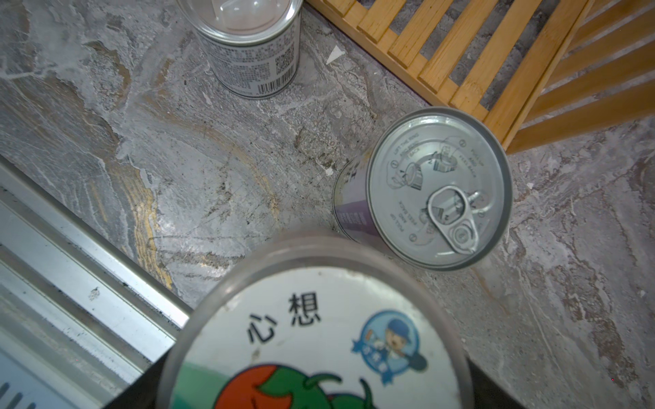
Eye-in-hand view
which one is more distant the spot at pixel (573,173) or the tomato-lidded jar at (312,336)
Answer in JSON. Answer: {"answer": "spot at pixel (573,173)"}
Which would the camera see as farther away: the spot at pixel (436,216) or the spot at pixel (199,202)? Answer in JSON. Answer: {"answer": "spot at pixel (199,202)"}
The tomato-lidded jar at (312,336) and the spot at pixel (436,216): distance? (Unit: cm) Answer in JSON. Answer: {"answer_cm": 8.5}
